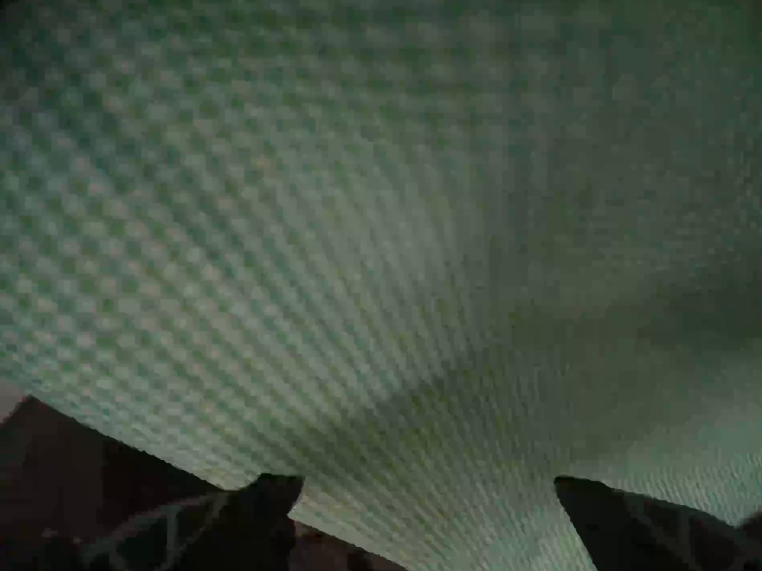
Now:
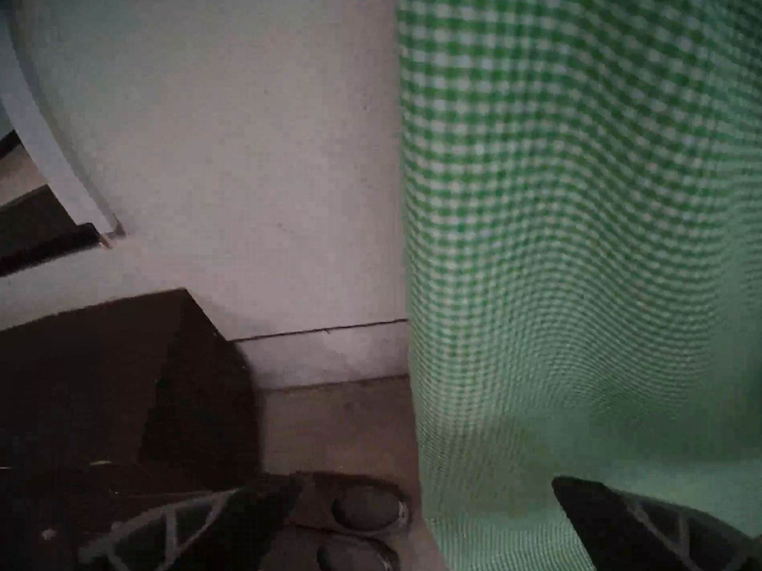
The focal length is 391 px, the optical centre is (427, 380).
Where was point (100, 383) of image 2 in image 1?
[66, 456]
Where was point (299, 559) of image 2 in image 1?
out of view
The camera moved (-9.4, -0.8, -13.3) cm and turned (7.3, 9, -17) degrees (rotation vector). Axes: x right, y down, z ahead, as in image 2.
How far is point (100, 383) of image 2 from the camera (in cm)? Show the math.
Match in image 1: (66, 456)
Lens distortion: too large to triangulate
Depth ≈ 47.4 cm
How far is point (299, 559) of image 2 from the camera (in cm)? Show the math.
Match in image 1: out of view, so can't triangulate
Depth ≈ 62.2 cm
